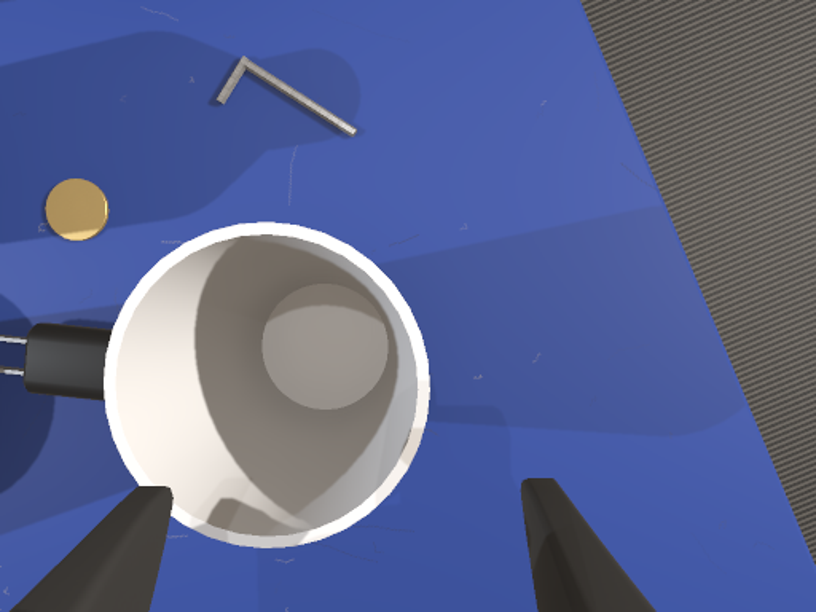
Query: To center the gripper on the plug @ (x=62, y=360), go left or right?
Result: left
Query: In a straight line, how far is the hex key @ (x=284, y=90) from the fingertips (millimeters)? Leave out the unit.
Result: 181
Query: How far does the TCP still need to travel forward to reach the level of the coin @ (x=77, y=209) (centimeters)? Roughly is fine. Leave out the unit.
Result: 15
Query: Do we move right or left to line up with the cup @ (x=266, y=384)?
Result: left
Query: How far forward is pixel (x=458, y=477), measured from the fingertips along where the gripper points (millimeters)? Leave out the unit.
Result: 96
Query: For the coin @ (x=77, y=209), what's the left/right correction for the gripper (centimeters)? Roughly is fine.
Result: 12 to the left
